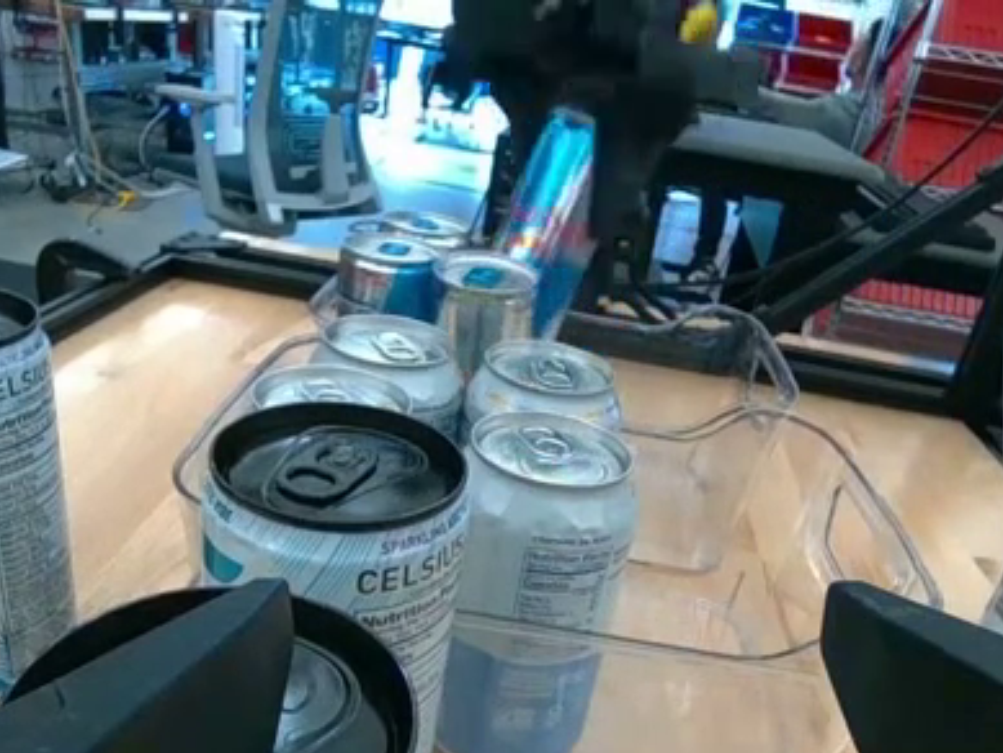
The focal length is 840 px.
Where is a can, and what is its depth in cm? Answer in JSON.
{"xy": [540, 194], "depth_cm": 43.3}
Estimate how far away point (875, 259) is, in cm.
69.5
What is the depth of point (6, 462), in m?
0.240
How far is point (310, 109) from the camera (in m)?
2.965
